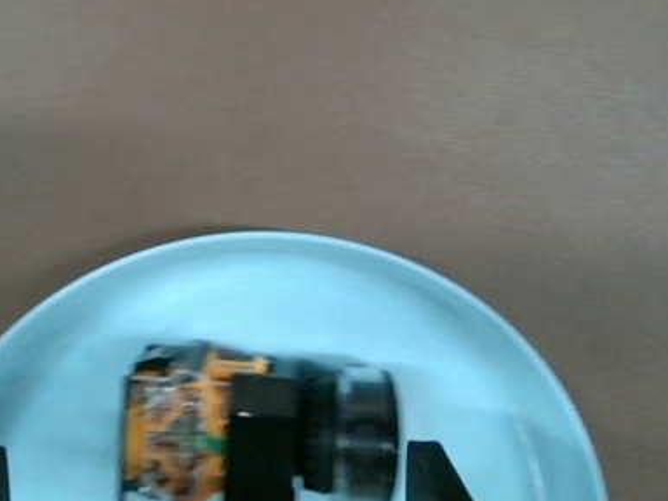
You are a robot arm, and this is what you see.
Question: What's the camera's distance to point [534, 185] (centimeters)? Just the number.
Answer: 19.5

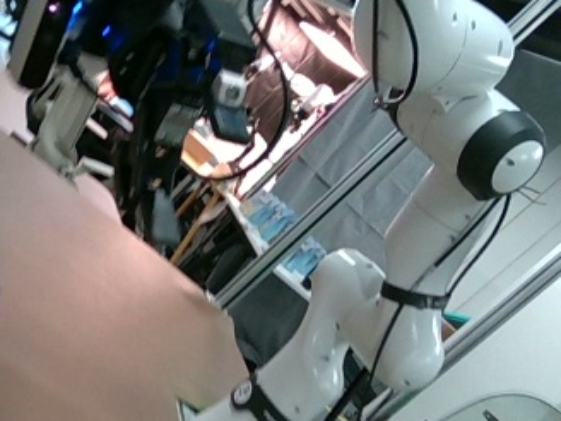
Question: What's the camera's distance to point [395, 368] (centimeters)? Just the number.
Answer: 95.8

